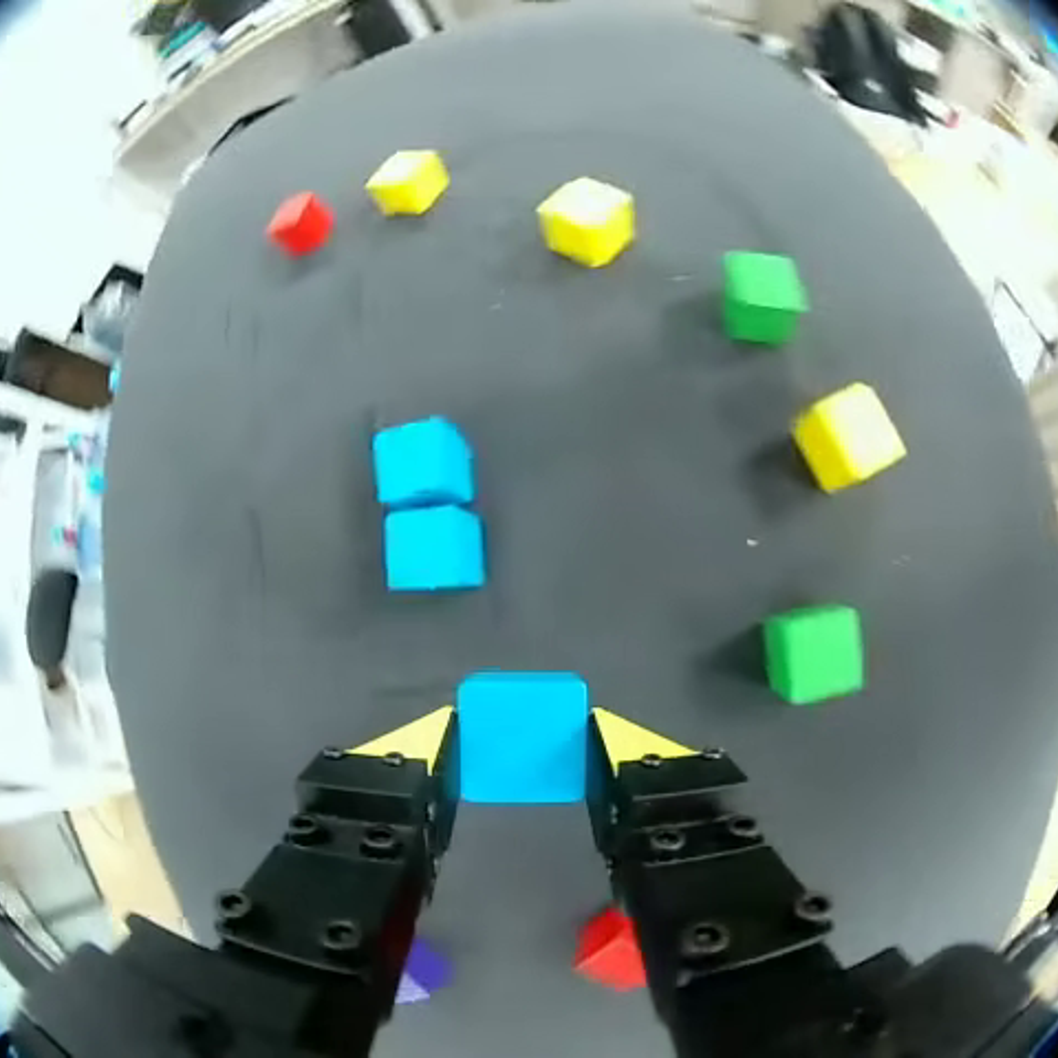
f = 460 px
Query: To shift a digital zoom from framing the yellow cube located at (585, 219) to framing the red cube located at (303, 225), which horizontal direction must the view pan in the image, left or right?
Result: Left.
Query: If the robot grabbed the yellow cube located at (585, 219) when it meant to grab the red cube located at (303, 225), did it err to the left or right?
Result: Right.
